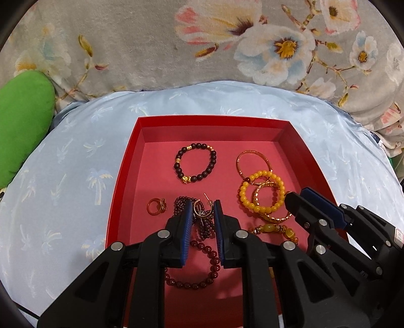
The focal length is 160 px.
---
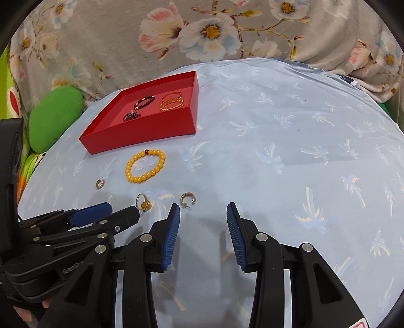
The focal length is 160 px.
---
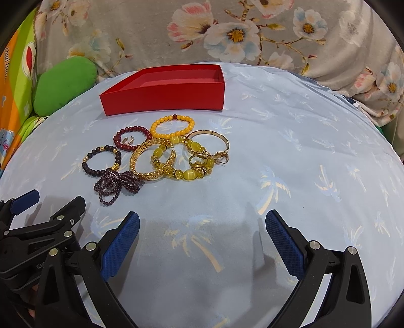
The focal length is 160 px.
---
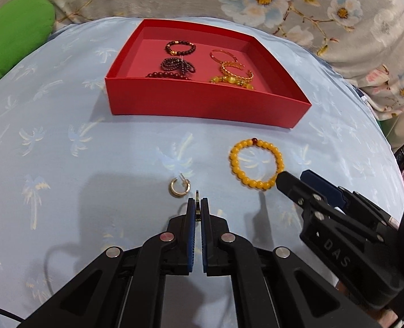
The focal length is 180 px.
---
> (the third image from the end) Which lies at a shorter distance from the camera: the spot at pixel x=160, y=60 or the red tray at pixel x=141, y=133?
In the depth comparison of the spot at pixel x=160, y=60 and the red tray at pixel x=141, y=133, the closer one is the red tray at pixel x=141, y=133.
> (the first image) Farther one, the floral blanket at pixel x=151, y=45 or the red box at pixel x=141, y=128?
Out of the floral blanket at pixel x=151, y=45 and the red box at pixel x=141, y=128, the one further from the camera is the floral blanket.
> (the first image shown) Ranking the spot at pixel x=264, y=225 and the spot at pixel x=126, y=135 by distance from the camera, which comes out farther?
Comparing the spot at pixel x=264, y=225 with the spot at pixel x=126, y=135, the object at greater depth is the spot at pixel x=126, y=135.
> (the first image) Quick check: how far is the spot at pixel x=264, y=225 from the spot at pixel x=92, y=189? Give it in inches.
The Euclidean distance from the spot at pixel x=264, y=225 to the spot at pixel x=92, y=189 measures 8.8 inches.
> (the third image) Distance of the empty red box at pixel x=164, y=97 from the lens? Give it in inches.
The empty red box at pixel x=164, y=97 has a depth from the camera of 9.5 inches.
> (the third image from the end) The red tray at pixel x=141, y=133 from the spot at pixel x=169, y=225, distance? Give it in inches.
distance from the red tray at pixel x=141, y=133 to the spot at pixel x=169, y=225 is roughly 7.7 inches
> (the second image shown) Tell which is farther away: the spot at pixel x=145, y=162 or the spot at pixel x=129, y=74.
Of the spot at pixel x=145, y=162 and the spot at pixel x=129, y=74, the one with the larger depth is the spot at pixel x=129, y=74.
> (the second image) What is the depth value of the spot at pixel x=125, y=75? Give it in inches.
Looking through the camera, the spot at pixel x=125, y=75 is about 20.2 inches away.
